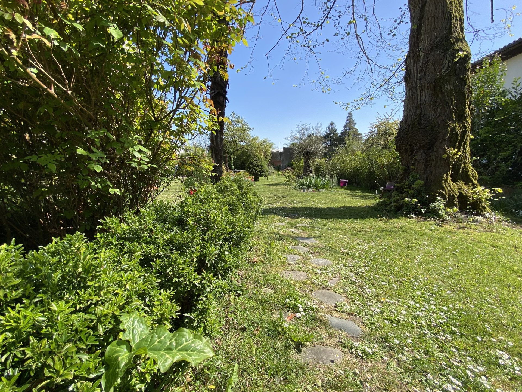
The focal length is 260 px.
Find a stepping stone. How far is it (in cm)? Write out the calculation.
Location: (320, 355)
Edges: (300, 355), (342, 355)
Span in the image = 342 − 300 = 42 px
Actual span ≈ 35.0 cm
Distance from the camera = focal length × actual span / span in the image = 260 × 35.0 / 42 = 216.7 cm
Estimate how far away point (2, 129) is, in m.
2.076
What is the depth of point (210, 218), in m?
2.499
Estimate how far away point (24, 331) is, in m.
1.204
